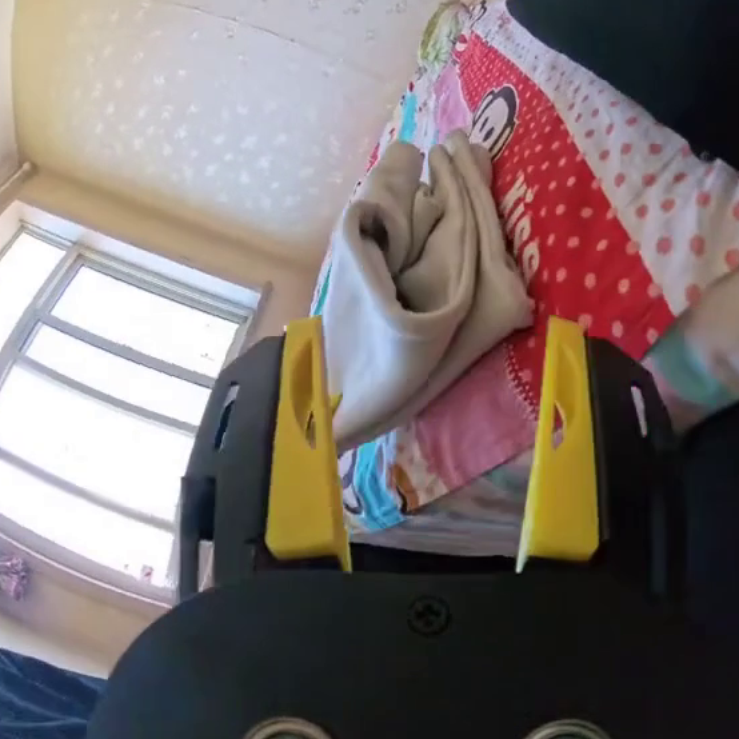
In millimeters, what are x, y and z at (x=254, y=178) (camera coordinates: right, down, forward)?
(-683, -1047, 1890)

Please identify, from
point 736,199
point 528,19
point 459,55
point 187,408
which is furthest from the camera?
point 187,408

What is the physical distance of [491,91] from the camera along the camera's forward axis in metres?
0.432

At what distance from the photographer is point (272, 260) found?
2320mm

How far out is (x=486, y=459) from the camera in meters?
0.262

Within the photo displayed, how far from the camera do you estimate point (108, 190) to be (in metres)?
2.045

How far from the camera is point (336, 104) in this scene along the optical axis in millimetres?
1482

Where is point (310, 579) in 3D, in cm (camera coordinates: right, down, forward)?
(-1.0, 3.3, 5.4)

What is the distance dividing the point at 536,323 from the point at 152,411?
7.081 ft

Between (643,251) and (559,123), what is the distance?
0.591 feet

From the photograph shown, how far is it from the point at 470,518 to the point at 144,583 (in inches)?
71.98

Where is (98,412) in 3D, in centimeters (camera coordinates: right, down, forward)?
(-149.7, 27.4, 178.7)

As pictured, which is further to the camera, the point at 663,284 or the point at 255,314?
the point at 255,314

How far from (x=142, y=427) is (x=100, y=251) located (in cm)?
125.4

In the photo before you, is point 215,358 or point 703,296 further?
point 215,358

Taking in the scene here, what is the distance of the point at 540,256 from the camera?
23.0cm

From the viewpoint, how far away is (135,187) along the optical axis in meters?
2.016

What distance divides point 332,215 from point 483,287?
1999 millimetres

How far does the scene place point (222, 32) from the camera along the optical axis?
3.996ft

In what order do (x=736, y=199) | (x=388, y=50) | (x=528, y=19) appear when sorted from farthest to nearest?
(x=388, y=50), (x=528, y=19), (x=736, y=199)

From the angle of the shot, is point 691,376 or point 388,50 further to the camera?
point 388,50

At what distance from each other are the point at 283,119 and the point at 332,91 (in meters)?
0.301

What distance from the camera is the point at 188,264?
2151 mm
